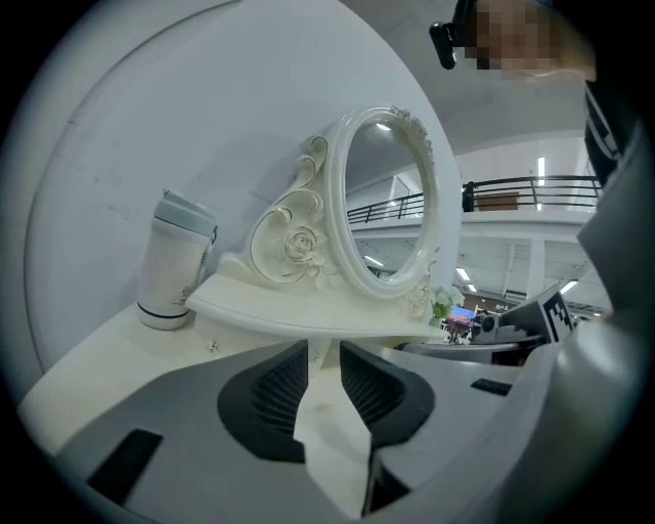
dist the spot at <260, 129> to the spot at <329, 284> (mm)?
My estimate is 386 millimeters.
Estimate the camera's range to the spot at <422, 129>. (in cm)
About 44.8 centimeters.
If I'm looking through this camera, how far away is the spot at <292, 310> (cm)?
The spot at <292, 310> sits about 20.4 centimeters away.
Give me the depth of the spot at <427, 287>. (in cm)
That's 56.5 centimeters.
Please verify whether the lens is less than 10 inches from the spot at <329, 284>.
No
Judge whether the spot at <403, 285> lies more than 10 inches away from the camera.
Yes
